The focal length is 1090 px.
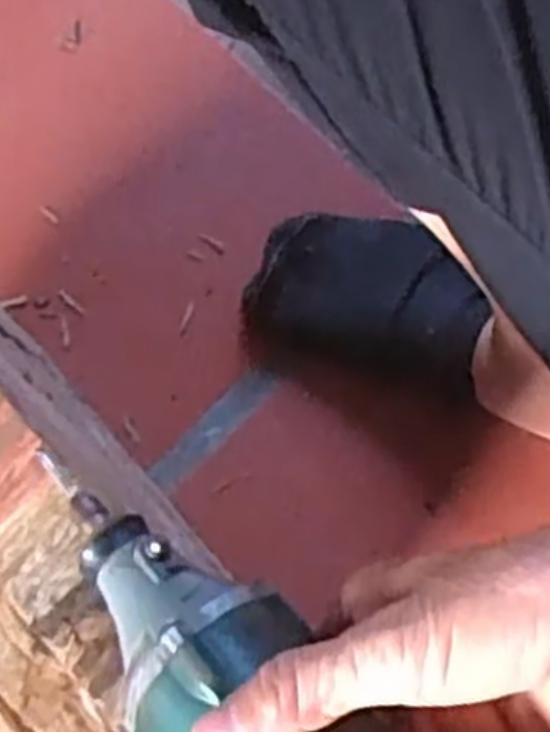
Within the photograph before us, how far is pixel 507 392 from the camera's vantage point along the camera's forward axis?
0.553 meters

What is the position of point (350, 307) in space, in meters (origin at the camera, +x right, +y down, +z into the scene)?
(0.042, -0.033, 0.598)

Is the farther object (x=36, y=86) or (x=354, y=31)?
(x=36, y=86)

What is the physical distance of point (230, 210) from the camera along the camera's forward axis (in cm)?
63.7

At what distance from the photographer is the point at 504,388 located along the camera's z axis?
1.806ft

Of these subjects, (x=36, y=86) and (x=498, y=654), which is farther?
(x=36, y=86)

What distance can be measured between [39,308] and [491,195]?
378 millimetres

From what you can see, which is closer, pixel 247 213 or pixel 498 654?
pixel 498 654

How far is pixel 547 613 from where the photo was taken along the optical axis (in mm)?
279

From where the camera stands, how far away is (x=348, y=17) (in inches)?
10.99

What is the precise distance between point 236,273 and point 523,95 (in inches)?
13.92

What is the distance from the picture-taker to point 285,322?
603 millimetres

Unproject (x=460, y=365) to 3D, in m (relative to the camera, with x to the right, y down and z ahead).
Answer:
(0.095, -0.001, 0.559)

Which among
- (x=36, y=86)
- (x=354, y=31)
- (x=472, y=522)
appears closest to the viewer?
(x=354, y=31)

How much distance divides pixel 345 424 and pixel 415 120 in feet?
1.057

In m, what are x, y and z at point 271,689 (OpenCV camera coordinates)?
(0.000, 0.084, 0.298)

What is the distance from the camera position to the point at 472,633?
0.929 ft

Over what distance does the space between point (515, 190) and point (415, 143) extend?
32 mm

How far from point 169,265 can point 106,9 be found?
0.175 meters

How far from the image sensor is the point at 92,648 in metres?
0.387

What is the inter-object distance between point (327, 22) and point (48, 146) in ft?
1.309

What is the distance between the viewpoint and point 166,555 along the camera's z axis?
35.1cm

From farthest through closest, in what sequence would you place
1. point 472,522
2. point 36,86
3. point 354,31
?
point 36,86, point 472,522, point 354,31
